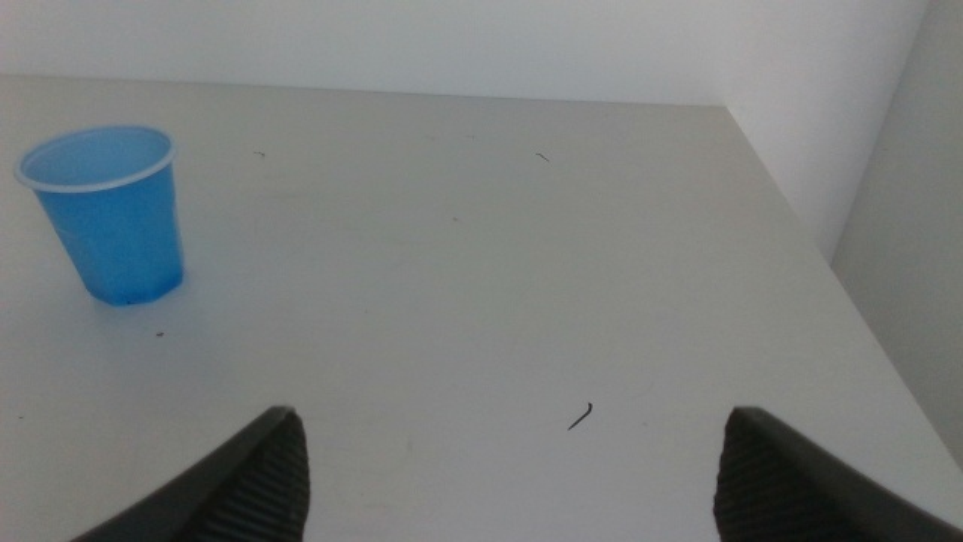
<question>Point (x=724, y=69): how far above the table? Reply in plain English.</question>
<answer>Measured up from the table, point (x=724, y=69) is at 1.3 inches.</answer>
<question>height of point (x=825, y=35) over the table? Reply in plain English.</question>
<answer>Point (x=825, y=35) is 2.6 inches above the table.</answer>
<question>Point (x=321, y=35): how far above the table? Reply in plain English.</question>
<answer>Measured up from the table, point (x=321, y=35) is at 1.8 inches.</answer>
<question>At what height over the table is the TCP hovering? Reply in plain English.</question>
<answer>To bring its tips level with the table, the hand must descend 5.6 inches.</answer>
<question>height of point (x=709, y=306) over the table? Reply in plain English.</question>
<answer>Relative to the table, the height of point (x=709, y=306) is 0.0 inches.</answer>
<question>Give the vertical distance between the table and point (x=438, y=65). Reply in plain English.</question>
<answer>Relative to the table, the height of point (x=438, y=65) is 0.9 inches.</answer>
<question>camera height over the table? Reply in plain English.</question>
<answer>The camera is 9.3 inches above the table.</answer>
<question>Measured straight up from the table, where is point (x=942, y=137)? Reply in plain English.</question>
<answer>Point (x=942, y=137) is 0.7 inches above the table.</answer>
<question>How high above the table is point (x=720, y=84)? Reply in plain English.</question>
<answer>Measured up from the table, point (x=720, y=84) is at 0.7 inches.</answer>
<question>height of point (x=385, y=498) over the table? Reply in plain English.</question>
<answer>Measured up from the table, point (x=385, y=498) is at 0.0 inches.</answer>
